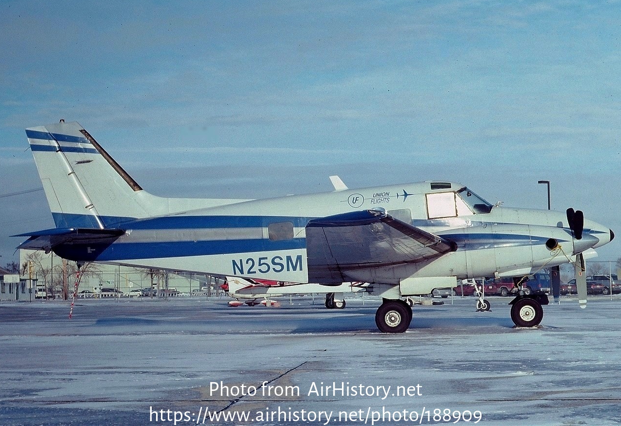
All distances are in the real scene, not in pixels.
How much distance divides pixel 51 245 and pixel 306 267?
7329mm

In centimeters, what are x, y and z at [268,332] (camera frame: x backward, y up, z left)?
(-2042, -356, 126)

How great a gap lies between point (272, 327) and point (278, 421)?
1547cm

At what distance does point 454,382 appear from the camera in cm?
970

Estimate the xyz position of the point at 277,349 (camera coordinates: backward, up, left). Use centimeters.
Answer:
(-1507, -300, 72)

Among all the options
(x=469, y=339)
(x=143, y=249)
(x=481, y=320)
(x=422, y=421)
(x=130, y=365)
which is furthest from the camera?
(x=481, y=320)

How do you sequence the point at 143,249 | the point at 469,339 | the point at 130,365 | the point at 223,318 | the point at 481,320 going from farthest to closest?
the point at 223,318, the point at 481,320, the point at 143,249, the point at 469,339, the point at 130,365

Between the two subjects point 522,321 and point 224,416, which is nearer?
point 224,416

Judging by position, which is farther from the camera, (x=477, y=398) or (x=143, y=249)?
(x=143, y=249)

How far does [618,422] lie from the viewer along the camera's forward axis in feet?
22.3

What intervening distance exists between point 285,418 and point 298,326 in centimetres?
1581

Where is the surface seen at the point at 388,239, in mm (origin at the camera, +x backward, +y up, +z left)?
(-17771, -690, -2011)

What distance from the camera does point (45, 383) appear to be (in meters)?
10.2

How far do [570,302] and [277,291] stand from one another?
2121 centimetres

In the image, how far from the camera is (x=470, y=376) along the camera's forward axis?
10.3m

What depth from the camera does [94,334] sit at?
820 inches

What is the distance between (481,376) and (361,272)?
29.8ft

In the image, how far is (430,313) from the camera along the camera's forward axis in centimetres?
3107

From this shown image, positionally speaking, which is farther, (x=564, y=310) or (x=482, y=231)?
(x=564, y=310)

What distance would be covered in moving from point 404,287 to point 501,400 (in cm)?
1099

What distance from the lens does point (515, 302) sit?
19331 millimetres

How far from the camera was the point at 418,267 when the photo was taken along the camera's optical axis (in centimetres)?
1894

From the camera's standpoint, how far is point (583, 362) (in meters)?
11.6
